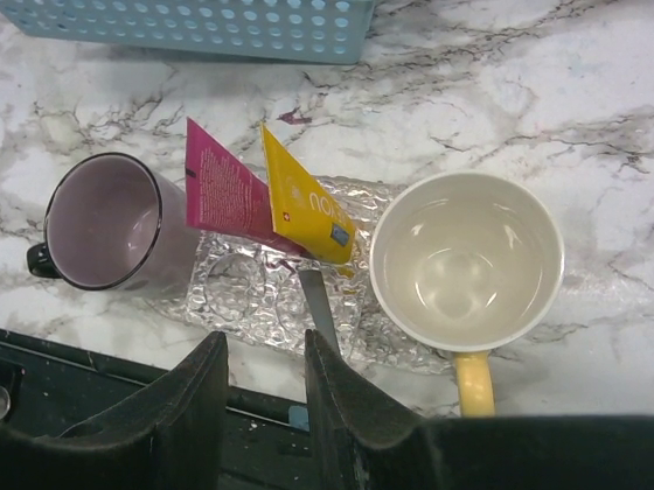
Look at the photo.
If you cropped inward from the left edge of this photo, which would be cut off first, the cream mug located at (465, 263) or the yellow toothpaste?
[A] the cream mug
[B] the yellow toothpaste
[B]
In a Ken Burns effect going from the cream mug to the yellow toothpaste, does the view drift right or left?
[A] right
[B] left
[B]
